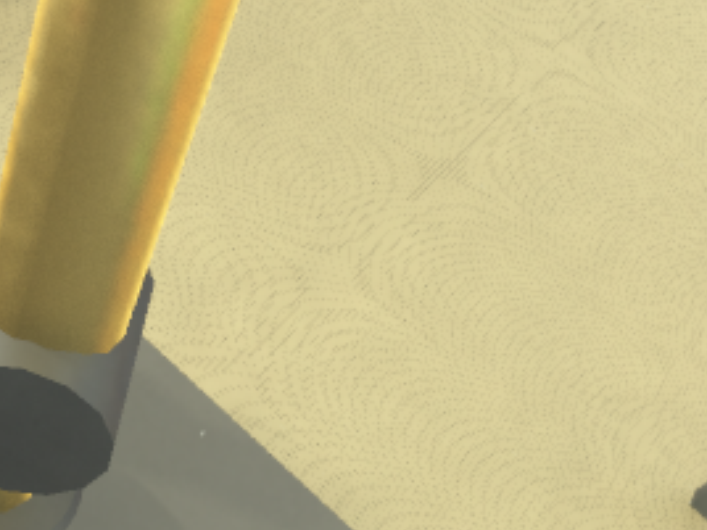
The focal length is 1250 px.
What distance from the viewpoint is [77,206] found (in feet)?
1.224

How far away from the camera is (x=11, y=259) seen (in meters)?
0.398

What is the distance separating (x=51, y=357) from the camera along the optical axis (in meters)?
0.419

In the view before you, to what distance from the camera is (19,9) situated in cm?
218.0

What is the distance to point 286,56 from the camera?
8.199 feet

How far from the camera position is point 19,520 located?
503 millimetres

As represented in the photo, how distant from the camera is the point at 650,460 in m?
2.278

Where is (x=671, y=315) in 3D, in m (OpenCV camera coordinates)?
(0.624, 0.096, 2.595)

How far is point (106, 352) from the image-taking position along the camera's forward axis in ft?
1.437

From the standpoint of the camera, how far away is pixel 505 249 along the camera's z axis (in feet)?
8.061

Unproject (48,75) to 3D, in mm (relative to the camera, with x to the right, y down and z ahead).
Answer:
(-86, -54, 346)
